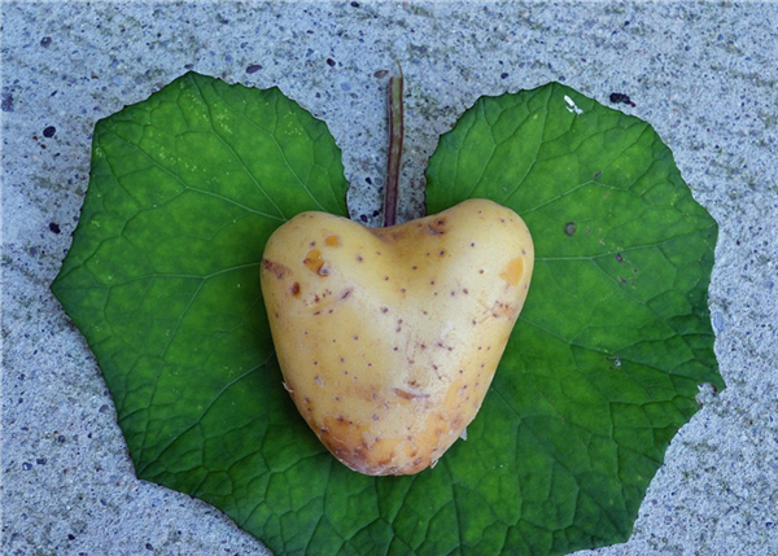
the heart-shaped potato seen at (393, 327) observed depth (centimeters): 36.3
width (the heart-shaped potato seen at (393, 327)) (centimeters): 8.3
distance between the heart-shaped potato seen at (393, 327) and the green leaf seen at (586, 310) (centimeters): 7.6
